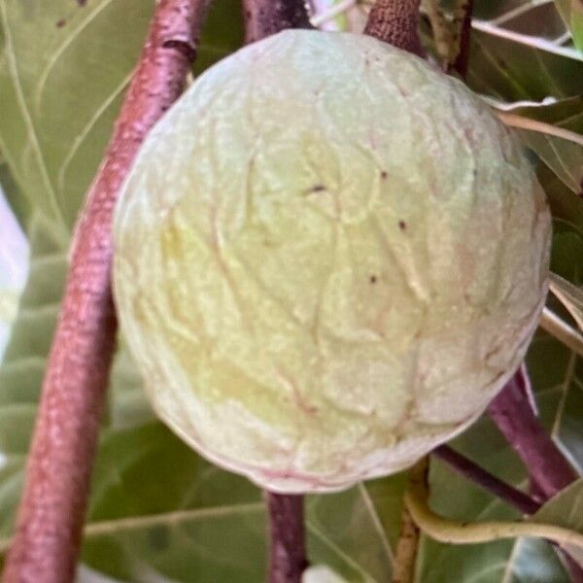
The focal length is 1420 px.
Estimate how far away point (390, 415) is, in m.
0.25
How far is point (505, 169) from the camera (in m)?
0.26
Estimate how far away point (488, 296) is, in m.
0.25
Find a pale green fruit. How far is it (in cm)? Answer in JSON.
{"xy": [327, 259], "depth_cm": 24.1}
